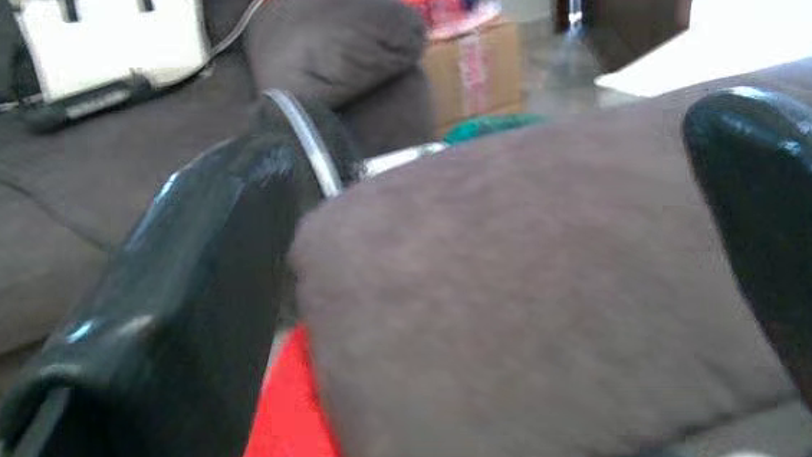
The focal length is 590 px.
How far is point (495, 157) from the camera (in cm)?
48.2
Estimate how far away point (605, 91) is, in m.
1.084
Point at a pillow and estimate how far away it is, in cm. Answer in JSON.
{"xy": [335, 35], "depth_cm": 88.2}
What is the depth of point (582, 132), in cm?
50.0
